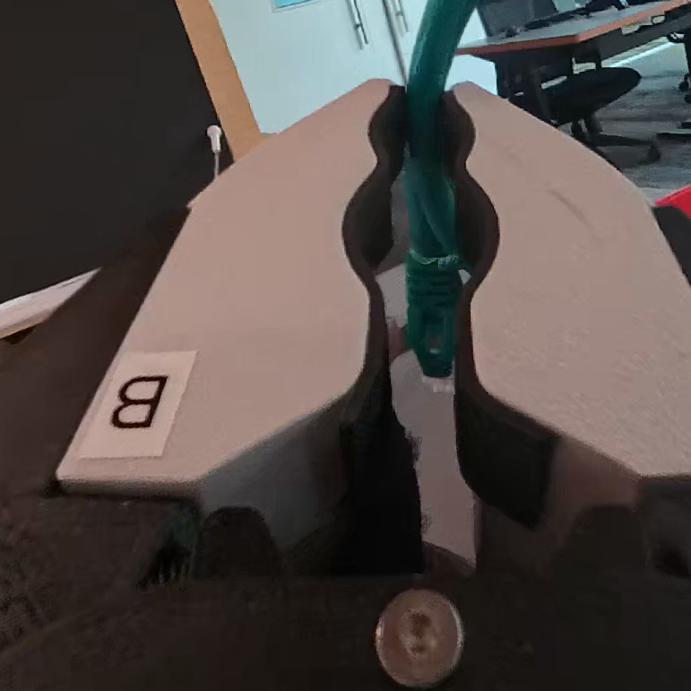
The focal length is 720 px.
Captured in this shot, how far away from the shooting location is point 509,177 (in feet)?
0.31

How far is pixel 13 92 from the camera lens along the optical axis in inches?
20.71

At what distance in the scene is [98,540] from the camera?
6.9 cm

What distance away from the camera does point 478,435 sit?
77 millimetres

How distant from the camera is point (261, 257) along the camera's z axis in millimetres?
89

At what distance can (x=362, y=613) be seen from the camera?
0.06m
